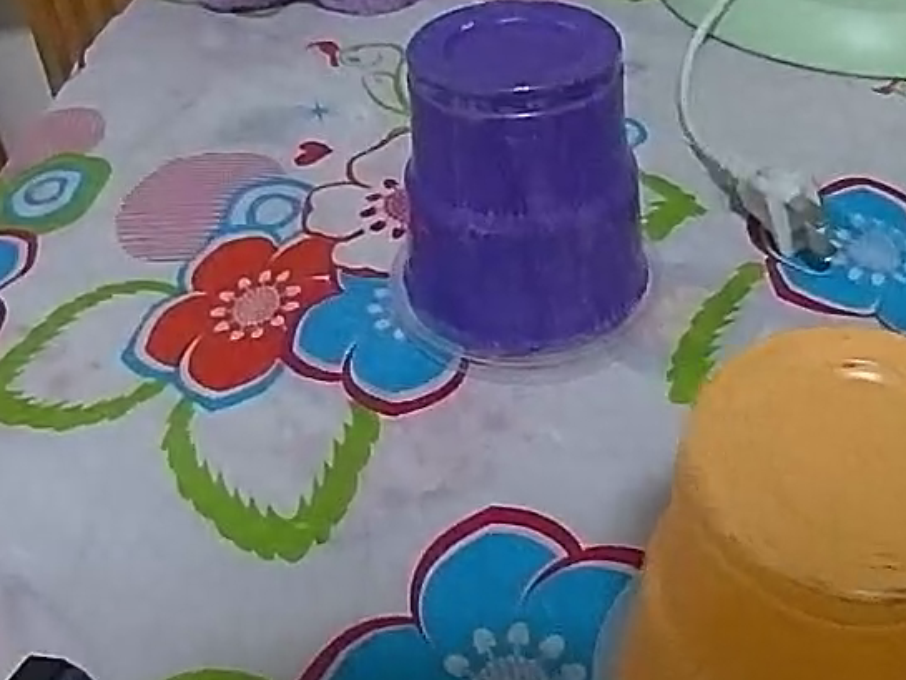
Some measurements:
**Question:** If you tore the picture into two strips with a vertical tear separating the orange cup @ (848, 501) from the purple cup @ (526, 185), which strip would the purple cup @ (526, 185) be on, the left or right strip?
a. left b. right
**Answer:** a

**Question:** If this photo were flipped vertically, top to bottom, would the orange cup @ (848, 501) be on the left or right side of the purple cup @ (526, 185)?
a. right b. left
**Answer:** a

